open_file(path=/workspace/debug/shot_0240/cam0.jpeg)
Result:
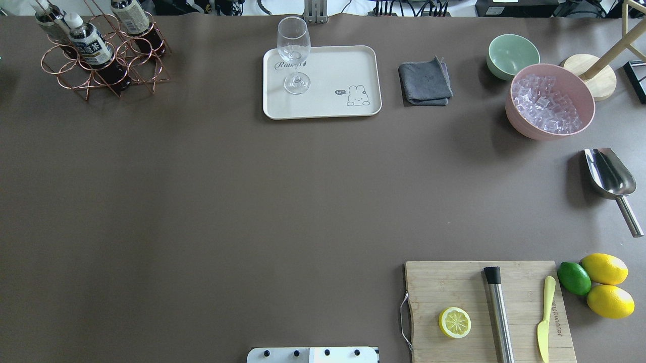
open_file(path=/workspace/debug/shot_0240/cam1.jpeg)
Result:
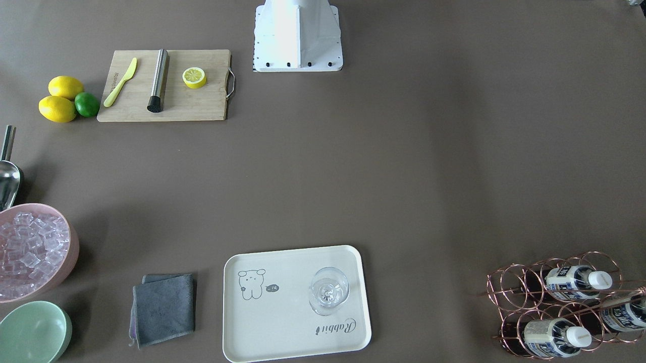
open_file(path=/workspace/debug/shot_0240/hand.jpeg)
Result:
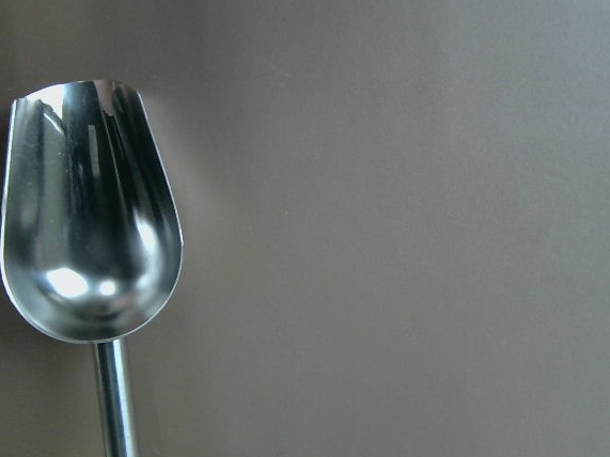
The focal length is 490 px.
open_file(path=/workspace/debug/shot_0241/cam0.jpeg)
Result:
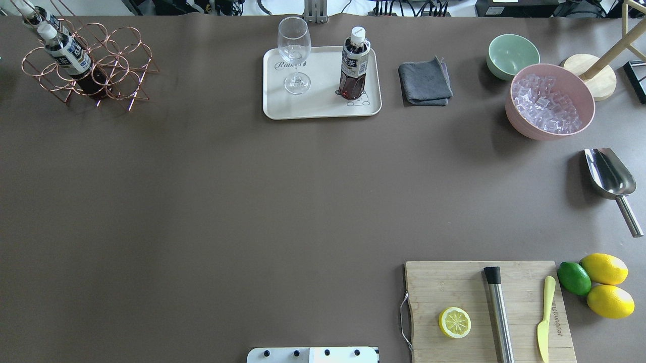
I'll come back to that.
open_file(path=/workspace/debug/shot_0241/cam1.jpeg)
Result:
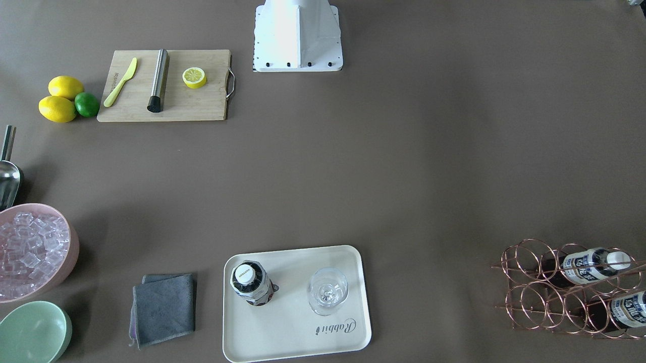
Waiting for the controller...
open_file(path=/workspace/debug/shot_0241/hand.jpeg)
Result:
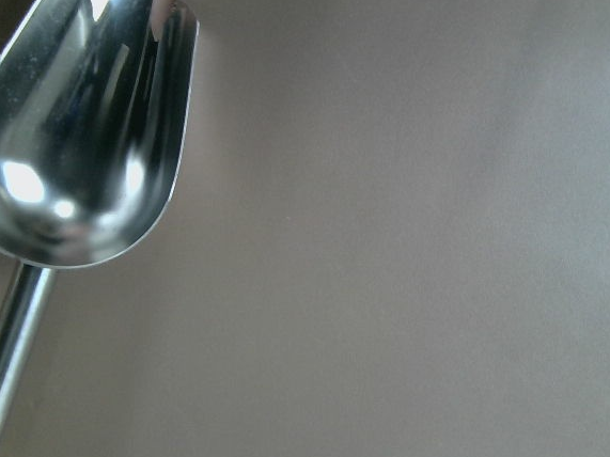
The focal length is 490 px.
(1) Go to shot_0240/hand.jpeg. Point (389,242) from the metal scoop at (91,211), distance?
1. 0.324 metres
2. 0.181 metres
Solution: 2. 0.181 metres
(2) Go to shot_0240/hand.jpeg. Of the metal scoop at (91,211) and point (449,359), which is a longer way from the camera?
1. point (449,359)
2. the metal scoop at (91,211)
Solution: 1. point (449,359)
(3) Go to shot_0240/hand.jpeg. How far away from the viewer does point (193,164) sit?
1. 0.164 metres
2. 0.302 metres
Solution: 2. 0.302 metres
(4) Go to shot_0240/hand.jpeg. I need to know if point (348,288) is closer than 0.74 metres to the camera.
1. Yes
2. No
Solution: 1. Yes
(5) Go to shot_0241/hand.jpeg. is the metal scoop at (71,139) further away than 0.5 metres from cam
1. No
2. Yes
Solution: 1. No
